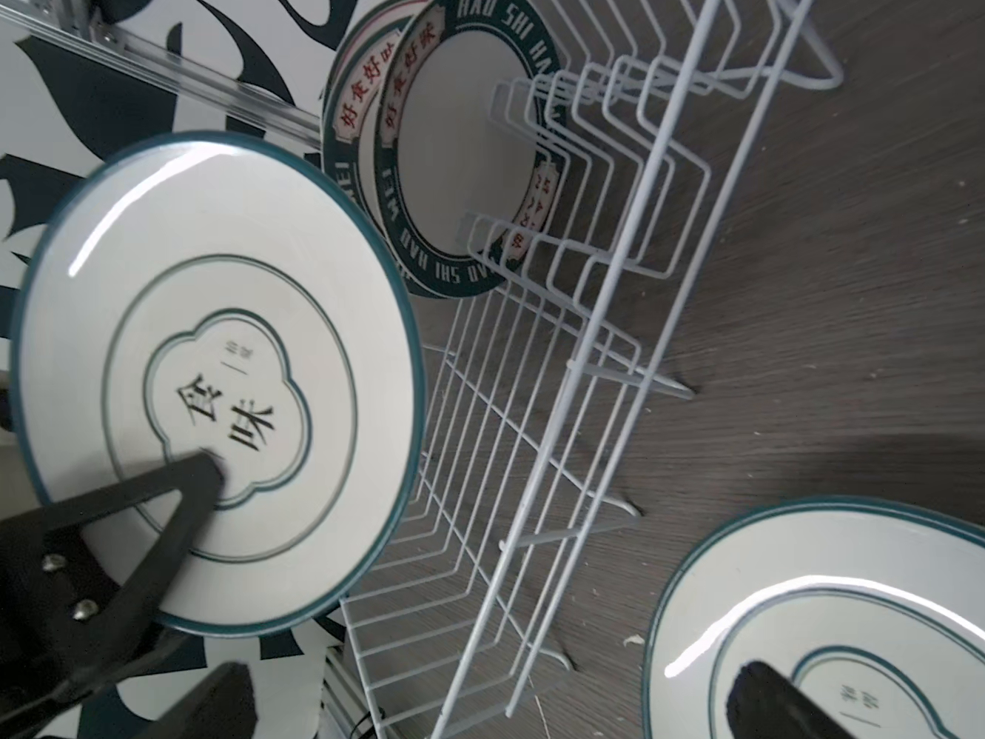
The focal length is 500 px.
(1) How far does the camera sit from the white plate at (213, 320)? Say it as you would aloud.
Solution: nineteen centimetres
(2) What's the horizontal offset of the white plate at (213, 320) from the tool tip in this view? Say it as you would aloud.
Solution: eleven centimetres left
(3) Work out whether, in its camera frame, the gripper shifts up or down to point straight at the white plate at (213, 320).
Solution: up
